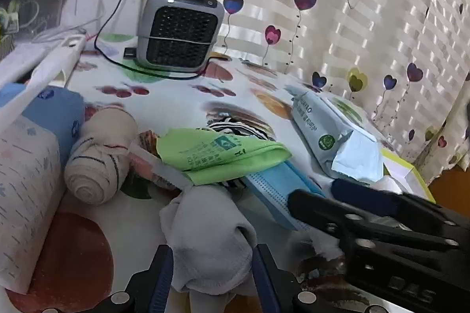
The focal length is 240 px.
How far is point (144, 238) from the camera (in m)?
0.17
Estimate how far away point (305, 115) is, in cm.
32.7
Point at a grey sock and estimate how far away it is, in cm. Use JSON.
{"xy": [207, 236], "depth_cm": 13.1}
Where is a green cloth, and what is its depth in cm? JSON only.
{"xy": [220, 153], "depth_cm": 16.9}
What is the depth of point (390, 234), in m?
0.09
